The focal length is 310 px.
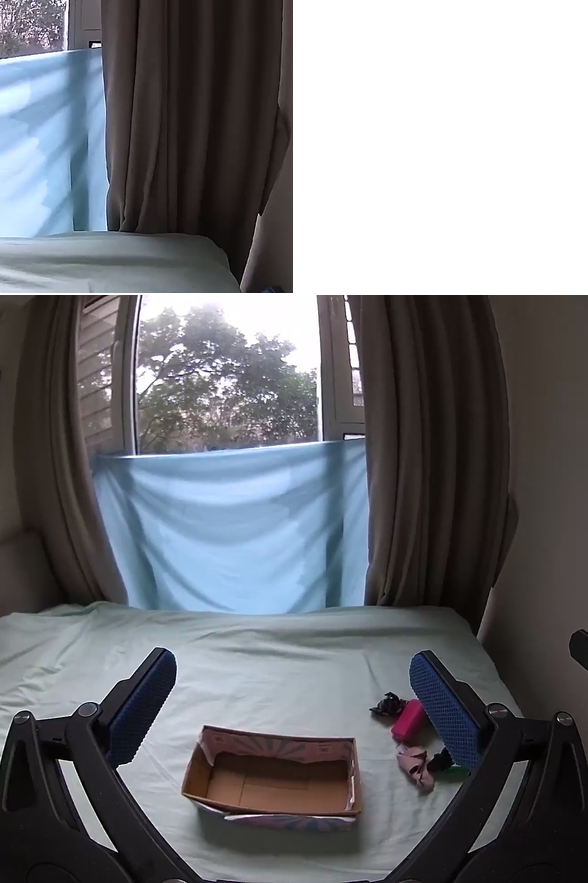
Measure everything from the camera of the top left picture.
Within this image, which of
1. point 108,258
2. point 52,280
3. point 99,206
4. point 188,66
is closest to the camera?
point 52,280

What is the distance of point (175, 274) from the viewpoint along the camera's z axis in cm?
78.2

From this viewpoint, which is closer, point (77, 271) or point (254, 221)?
point (77, 271)

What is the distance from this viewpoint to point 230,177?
99.6 cm

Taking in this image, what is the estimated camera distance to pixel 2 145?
104.0 cm

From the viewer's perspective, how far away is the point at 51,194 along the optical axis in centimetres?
112.9

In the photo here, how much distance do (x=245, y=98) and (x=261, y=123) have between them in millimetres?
93

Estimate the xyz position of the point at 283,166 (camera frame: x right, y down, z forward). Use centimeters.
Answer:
(41.9, 4.7, 86.3)

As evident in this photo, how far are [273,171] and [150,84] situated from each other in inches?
18.19

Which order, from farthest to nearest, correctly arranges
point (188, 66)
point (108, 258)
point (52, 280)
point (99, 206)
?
point (99, 206), point (188, 66), point (108, 258), point (52, 280)

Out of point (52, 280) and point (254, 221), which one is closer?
point (52, 280)

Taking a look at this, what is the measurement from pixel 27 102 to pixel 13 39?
25.1 centimetres

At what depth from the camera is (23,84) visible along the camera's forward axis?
100.8 cm

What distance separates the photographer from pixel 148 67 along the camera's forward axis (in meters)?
0.815

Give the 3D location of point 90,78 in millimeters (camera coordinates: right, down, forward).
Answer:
(-192, -242, 1043)

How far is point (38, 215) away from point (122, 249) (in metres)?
0.478

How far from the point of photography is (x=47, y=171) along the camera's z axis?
109.8 centimetres

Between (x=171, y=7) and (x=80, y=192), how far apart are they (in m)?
0.750

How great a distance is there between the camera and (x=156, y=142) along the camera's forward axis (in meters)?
0.878

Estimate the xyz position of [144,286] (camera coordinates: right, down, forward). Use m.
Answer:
(-0.003, 0.367, 0.741)

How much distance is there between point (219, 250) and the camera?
89.5 cm

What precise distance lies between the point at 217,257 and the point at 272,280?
0.688ft

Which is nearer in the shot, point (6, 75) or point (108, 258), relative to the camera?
point (108, 258)
